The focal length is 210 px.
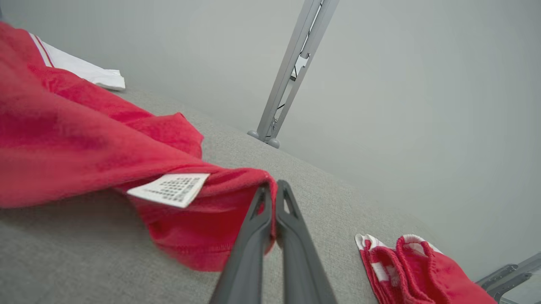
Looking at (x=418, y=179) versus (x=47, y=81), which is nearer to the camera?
(x=47, y=81)

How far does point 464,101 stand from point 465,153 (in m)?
0.146

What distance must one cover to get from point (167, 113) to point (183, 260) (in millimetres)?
244

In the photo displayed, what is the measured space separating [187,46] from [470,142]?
2.695ft

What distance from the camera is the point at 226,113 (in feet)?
2.181

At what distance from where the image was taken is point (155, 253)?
0.506ft

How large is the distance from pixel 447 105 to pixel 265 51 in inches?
19.21

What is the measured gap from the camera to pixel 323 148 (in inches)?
25.99

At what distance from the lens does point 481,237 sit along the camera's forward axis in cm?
66.9

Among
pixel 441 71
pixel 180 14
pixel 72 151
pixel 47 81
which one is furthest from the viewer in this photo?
pixel 180 14

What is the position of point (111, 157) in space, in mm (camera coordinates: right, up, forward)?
(-93, 7, 120)

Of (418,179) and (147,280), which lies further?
(418,179)

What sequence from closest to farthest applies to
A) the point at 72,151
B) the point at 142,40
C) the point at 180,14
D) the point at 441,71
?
the point at 72,151
the point at 441,71
the point at 180,14
the point at 142,40

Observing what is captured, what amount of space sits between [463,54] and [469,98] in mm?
108

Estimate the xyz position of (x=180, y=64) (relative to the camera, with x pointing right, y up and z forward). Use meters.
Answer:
(-0.268, 0.312, 0.616)

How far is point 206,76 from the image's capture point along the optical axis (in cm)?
61.7

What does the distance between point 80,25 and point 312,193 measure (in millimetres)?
875

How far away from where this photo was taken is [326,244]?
9.01 inches

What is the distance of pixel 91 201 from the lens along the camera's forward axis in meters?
0.165

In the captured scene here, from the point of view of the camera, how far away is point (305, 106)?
1.998 feet

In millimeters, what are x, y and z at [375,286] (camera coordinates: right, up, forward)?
(105, -118, 206)

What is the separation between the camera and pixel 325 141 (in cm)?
64.5
